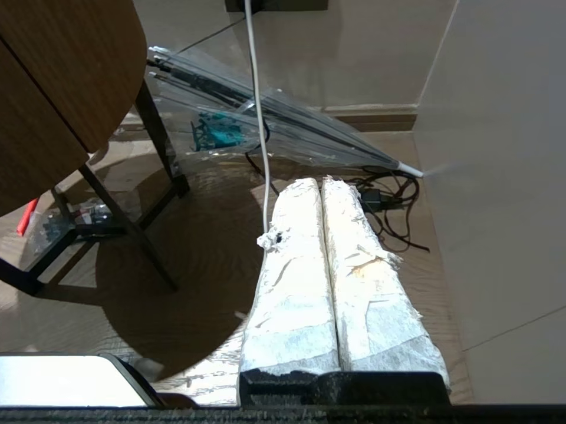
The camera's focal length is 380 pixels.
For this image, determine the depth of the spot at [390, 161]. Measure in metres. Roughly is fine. About 0.82 meters.
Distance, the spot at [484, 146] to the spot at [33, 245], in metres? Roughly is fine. About 0.86 meters.
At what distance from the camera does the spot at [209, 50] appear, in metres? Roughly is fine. About 0.72 meters.
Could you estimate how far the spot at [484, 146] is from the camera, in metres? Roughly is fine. About 0.55 meters.
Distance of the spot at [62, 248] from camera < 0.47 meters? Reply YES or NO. NO.
